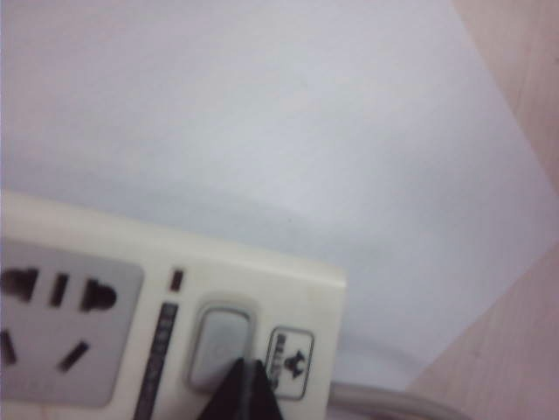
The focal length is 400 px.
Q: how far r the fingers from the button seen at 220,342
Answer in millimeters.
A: About 10 mm straight-line.
